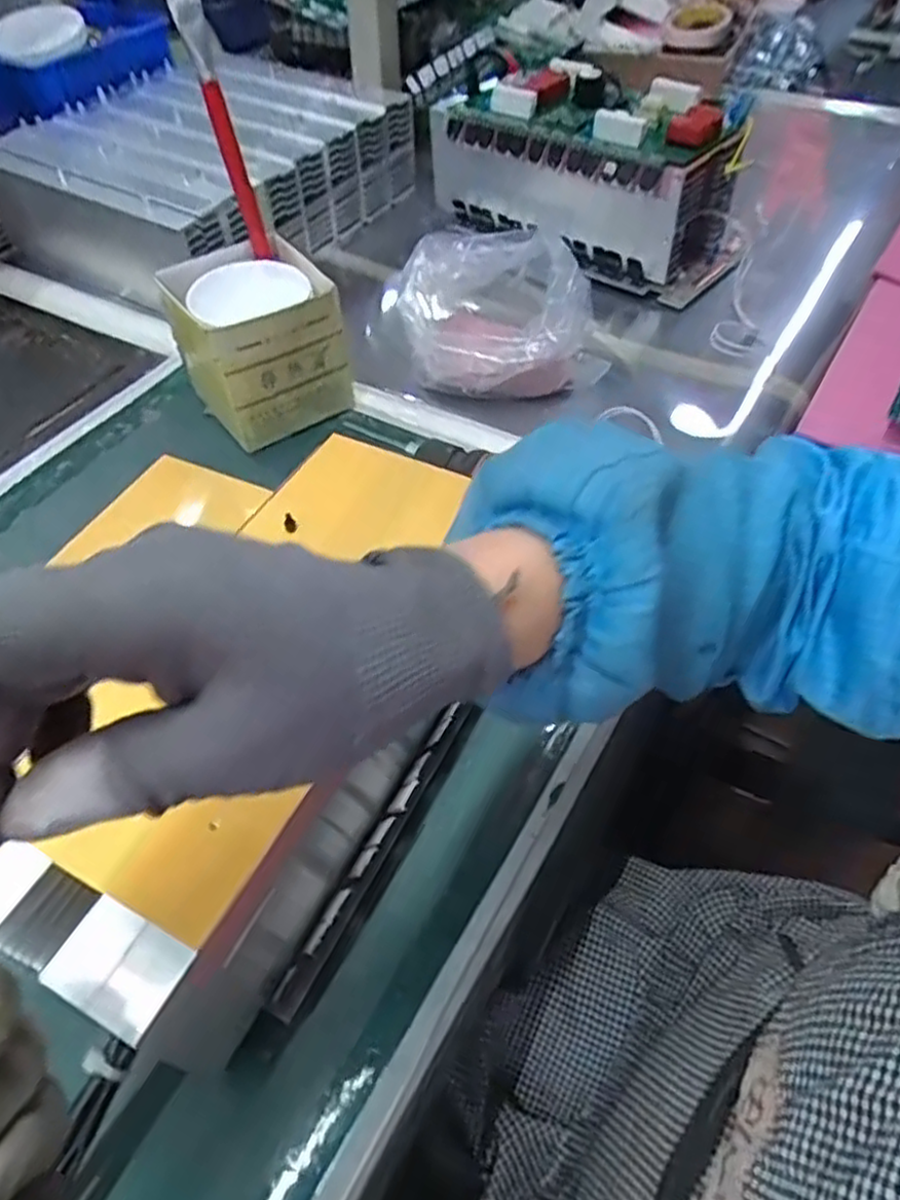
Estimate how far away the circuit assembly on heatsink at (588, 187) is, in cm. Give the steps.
Edge pixels: (433, 181), (733, 197)
Physical size ≈ 29.8 cm
Size in the image = √((733 − 433)² + (197 − 181)²) = 300 px
Focal length ≈ 750 px
Depth = focal length × physical size ÷ size in the image = 750 × 29.8 ÷ 300 = 74.5 cm
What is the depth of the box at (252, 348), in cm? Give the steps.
Edge pixels: (233, 245), (297, 434)
Physical size ≈ 16.3 cm
Size in the image = √((297 − 233)² + (434 − 245)²) = 200 px
Depth = focal length × physical size ÷ size in the image = 750 × 16.3 ÷ 200 = 61.1 cm
